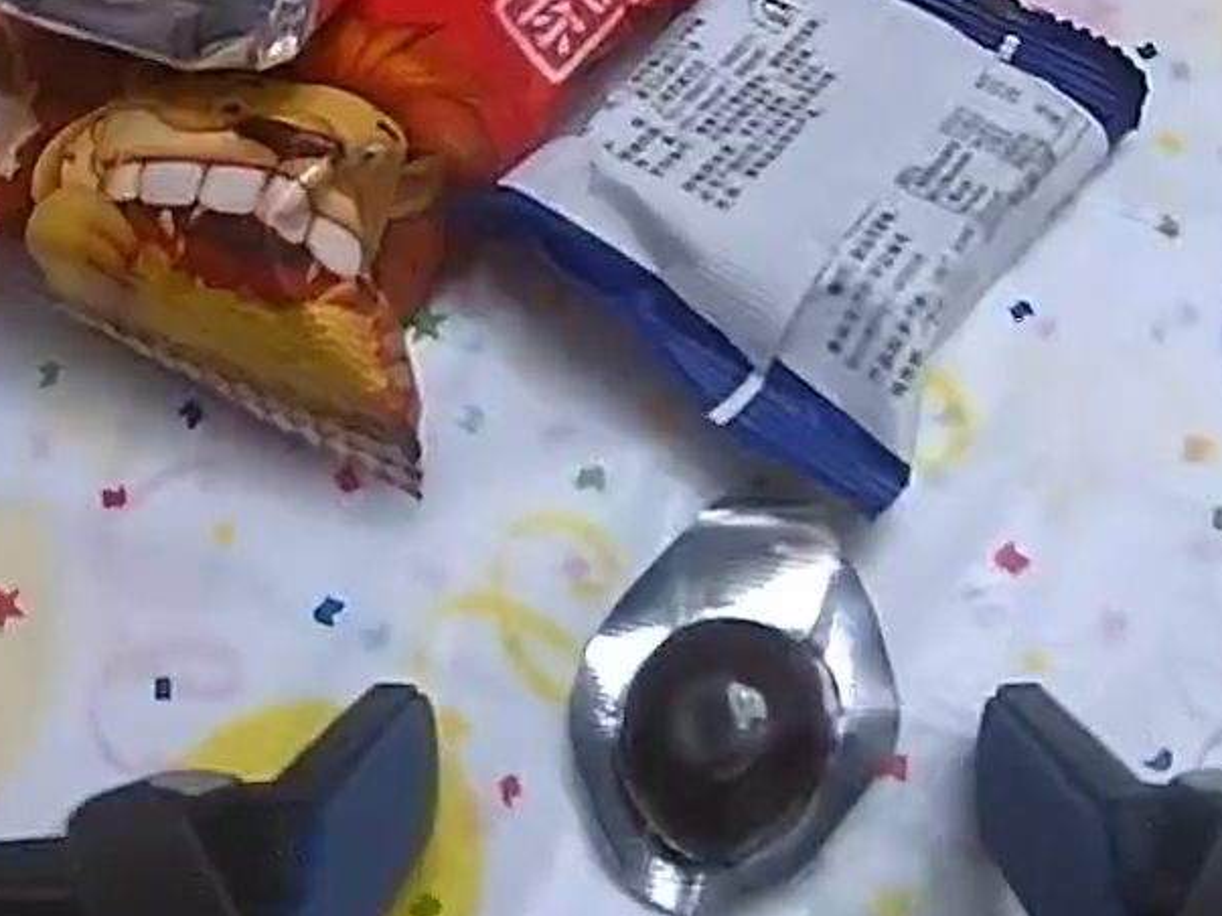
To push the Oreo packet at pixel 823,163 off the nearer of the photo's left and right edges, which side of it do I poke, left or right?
Left.
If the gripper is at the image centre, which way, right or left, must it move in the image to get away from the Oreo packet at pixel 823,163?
Left.
